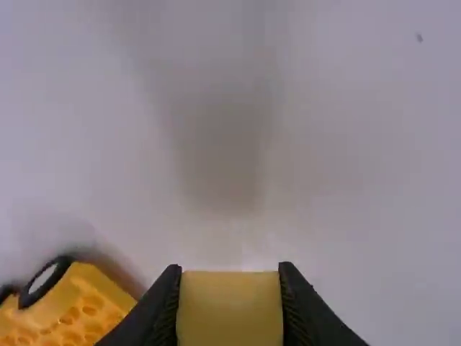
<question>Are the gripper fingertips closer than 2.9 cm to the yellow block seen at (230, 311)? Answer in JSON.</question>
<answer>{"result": true}</answer>
